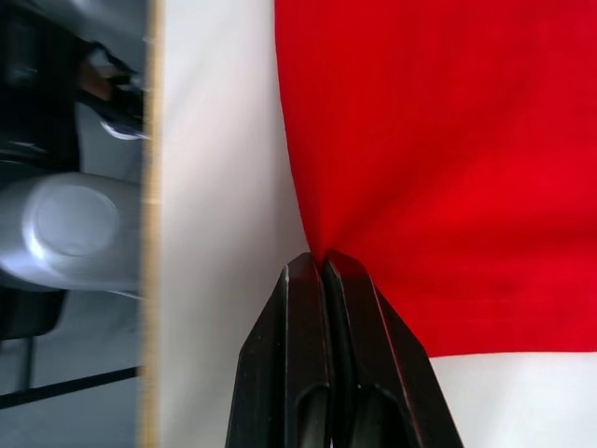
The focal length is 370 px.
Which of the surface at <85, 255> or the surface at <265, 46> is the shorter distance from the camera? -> The surface at <265, 46>
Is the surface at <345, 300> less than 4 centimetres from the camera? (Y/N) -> N
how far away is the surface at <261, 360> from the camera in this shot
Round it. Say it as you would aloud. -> Six centimetres
